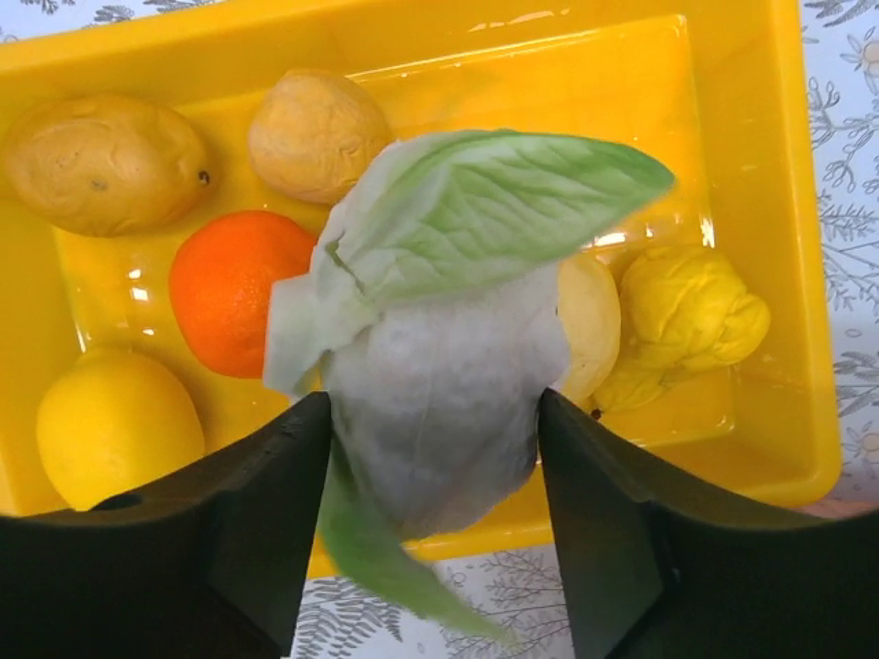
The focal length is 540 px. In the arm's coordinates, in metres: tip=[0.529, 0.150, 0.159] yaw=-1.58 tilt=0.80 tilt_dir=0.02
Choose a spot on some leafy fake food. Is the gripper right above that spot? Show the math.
Leafy fake food: at (426, 321)
Spot straight below the gripper: (434, 404)
Gap right in the picture ≈ 0.000 m
Gap up in the picture ≈ 0.024 m
Picture right, in the arm's axes = (cos(yaw), sin(yaw)) = (cos(-1.58), sin(-1.58)) = (-0.009, -1.000)
Picture up, in the arm's axes = (-sin(yaw), cos(yaw)) = (1.000, -0.009)
Move = gap right × picture right + gap up × picture up = 0.000 × (-0.009, -1.000) + 0.024 × (1.000, -0.009) = (0.024, 0.000) m
New position = tip + move = (0.529, 0.150) + (0.024, 0.000) = (0.553, 0.150) m
Length of the move = √(0.024² + 0.000²) = 0.024 m
Lined up (within 0.02 m)? 0.024 ≥ 0.02, so no
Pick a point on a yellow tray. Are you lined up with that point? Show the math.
Yellow tray: at (691, 81)
Spot straight below the gripper: (434, 404)
Gap right in the picture ≈ 0.122 m
Gap up in the picture ≈ 0.137 m
Picture right, in the arm's axes = (cos(yaw), sin(yaw)) = (cos(-1.58), sin(-1.58)) = (-0.009, -1.000)
Picture up, in the arm's axes = (-sin(yaw), cos(yaw)) = (1.000, -0.009)
Move = gap right × picture right + gap up × picture up = 0.122 × (-0.009, -1.000) + 0.137 × (1.000, -0.009) = (0.136, -0.123) m
New position = tip + move = (0.529, 0.150) + (0.136, -0.123) = (0.665, 0.027) m
Length of the move = √(0.136² + (-0.123)²) = 0.183 m
Lined up (within 0.02 m)? 0.183 ≥ 0.02, so no
